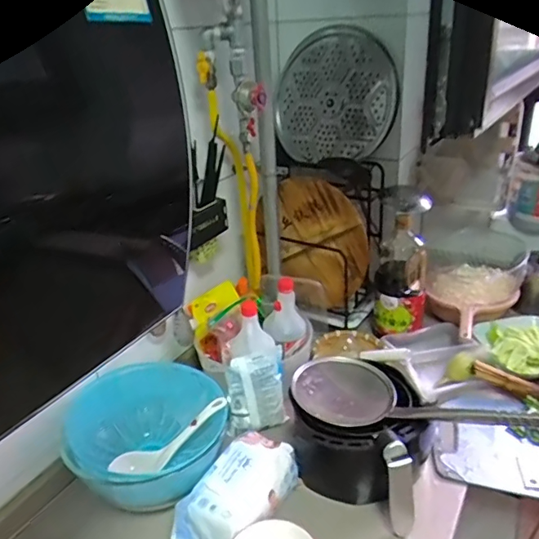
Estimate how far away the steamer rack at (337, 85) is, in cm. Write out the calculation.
Edge pixels: (337, 24), (337, 157)
Real span parallel to the image plane ~ 29.4 cm
Apparent span = 157 - 24 = 133 px
Focal length ~ 510 px
Distance = focal length * real span / apparent span = 510 * 29.4 / 133 = 112.7 cm
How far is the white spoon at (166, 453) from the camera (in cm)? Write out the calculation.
Edge pixels: (108, 471), (227, 401)
Real span parallel to the image plane ~ 22.2 cm
Apparent span = sqrt((227 - 108)**2 + (471 - 401)**2) = 138 px
Distance = focal length * real span / apparent span = 510 * 22.2 / 138 = 82.0 cm
